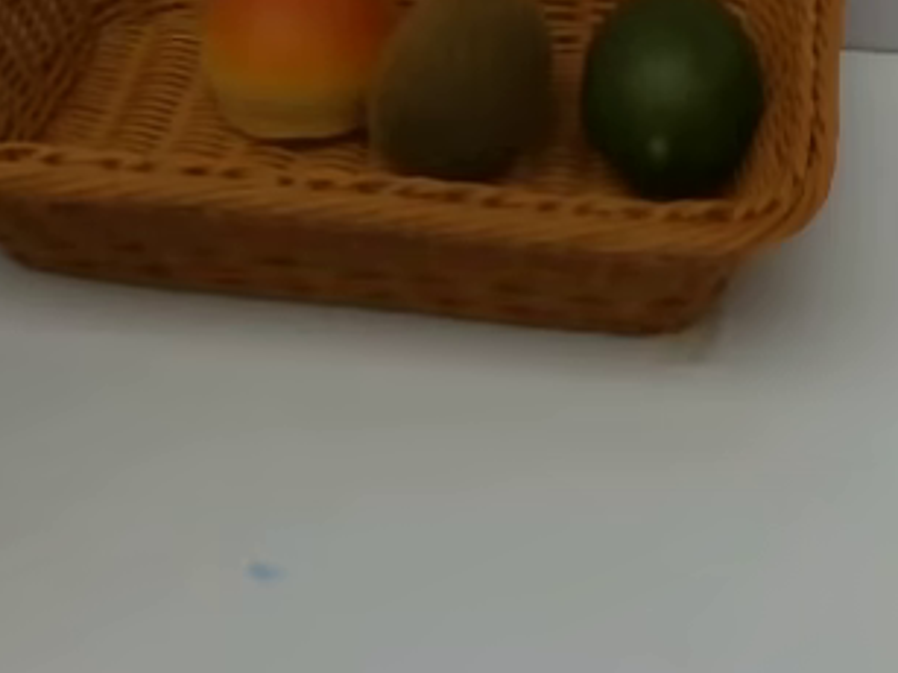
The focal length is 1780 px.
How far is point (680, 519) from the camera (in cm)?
52.3
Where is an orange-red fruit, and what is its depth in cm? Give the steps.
Location: (296, 24)
Edge pixels: (205, 15), (372, 69)
Span in the image = √((372 - 205)² + (69 - 15)²) = 176 px
Physical span ≈ 6.0 cm
Depth = focal length × physical span / span in the image = 1780 × 6.0 / 176 = 60.7 cm
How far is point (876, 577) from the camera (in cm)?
51.0
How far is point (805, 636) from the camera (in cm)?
49.4
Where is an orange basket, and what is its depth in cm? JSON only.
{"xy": [30, 83], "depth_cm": 62.6}
